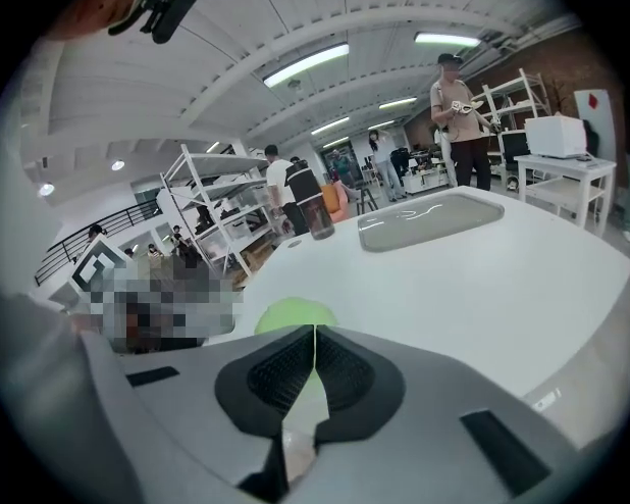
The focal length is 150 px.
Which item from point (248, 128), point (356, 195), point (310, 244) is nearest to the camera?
point (310, 244)

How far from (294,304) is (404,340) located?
0.419 feet

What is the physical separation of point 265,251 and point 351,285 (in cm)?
212.6

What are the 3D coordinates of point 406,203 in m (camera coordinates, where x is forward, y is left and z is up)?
(0.491, -0.328, 0.173)

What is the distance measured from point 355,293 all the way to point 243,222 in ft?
6.47

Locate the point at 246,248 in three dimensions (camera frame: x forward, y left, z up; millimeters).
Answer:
(2058, 963, 48)

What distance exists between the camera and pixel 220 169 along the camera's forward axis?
2099 mm

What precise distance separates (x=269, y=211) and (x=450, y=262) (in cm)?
349.5

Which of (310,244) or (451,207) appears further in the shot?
(310,244)

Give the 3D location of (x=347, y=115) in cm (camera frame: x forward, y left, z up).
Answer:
(386.0, -100.8, 431.2)

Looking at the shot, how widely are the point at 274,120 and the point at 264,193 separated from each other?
6.801 ft

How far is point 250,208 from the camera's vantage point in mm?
2060

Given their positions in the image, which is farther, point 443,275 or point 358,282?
point 358,282

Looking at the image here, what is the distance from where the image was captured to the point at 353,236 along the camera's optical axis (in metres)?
0.43

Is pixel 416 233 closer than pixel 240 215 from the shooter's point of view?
Yes

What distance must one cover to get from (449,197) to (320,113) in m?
4.84

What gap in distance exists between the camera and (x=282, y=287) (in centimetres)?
34.1

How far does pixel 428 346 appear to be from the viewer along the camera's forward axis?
0.398 ft

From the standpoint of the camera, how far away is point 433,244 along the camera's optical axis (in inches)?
9.83

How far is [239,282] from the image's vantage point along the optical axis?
1.99 meters

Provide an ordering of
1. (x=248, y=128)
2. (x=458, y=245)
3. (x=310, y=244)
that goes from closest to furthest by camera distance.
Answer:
(x=458, y=245)
(x=310, y=244)
(x=248, y=128)

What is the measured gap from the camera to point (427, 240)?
26.7 centimetres

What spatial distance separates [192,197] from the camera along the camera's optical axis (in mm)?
1439
